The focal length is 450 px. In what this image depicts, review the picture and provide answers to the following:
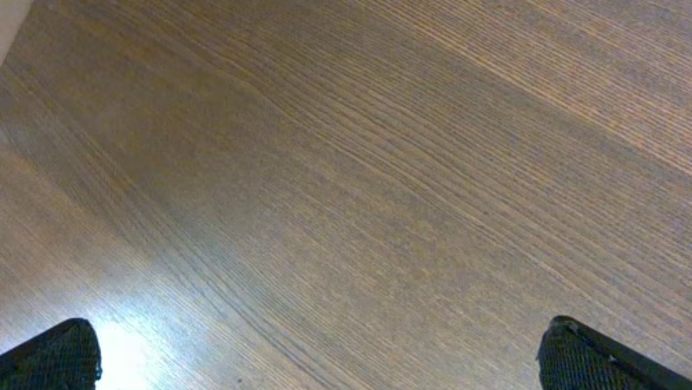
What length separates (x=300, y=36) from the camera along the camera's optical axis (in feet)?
1.209

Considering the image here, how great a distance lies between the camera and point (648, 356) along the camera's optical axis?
30.3 centimetres

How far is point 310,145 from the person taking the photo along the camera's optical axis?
1.190ft

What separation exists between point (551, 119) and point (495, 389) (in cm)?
19.5

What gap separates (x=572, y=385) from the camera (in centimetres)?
8.7

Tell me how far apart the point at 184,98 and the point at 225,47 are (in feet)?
0.193

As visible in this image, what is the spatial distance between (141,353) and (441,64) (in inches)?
13.87

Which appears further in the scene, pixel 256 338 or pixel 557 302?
pixel 256 338

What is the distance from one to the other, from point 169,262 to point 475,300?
0.841ft

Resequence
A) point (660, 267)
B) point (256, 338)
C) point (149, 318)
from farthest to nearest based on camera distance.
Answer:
point (149, 318), point (256, 338), point (660, 267)

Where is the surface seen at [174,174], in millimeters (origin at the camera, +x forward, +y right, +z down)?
(391, -152, -18)

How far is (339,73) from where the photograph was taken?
360 mm

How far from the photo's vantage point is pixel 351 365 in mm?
348

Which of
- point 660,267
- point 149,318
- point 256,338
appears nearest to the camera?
point 660,267

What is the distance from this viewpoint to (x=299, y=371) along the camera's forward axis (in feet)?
1.173

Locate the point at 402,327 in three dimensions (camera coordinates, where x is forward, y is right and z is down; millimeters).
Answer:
(340, 42, 98)

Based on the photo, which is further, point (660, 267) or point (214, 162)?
point (214, 162)

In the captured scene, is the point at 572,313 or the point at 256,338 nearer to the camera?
the point at 572,313

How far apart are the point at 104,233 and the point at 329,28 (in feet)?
0.902

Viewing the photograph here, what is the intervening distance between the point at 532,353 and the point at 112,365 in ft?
1.156

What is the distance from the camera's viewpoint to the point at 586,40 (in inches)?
12.54

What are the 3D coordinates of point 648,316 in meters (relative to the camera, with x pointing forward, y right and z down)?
(0.304, 0.199, 0.079)

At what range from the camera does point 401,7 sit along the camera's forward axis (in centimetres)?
35.0
